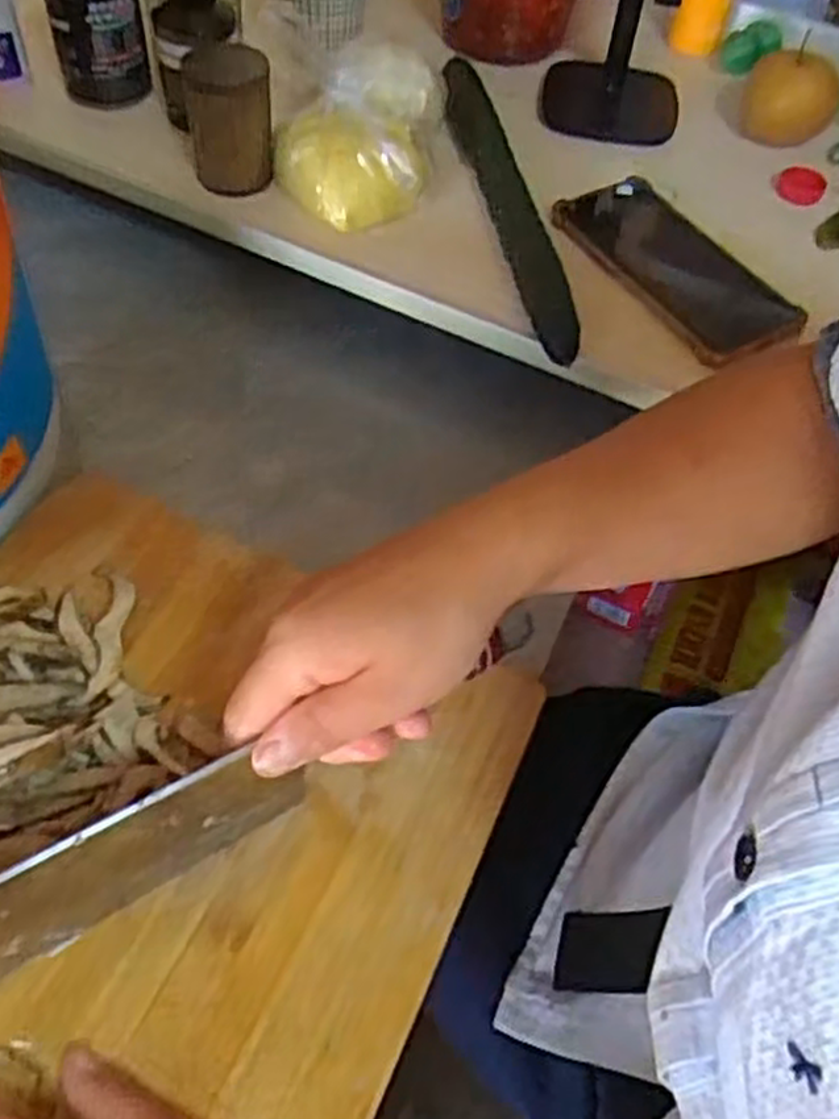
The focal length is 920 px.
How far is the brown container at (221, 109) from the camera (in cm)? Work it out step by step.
Endpoints: (225, 41), (232, 197)
True size ≈ 10.4 cm
Size in the image = √((232 - 225)² + (197 - 41)²) = 156 px
Depth = focal length × true size / size in the image = 920 × 10.4 / 156 = 61.3 cm
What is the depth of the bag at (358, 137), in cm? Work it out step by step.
Endpoints: (359, 41), (359, 231)
True size ≈ 12.4 cm
Size in the image = 231 - 41 = 190 px
Depth = focal length × true size / size in the image = 920 × 12.4 / 190 = 60.0 cm
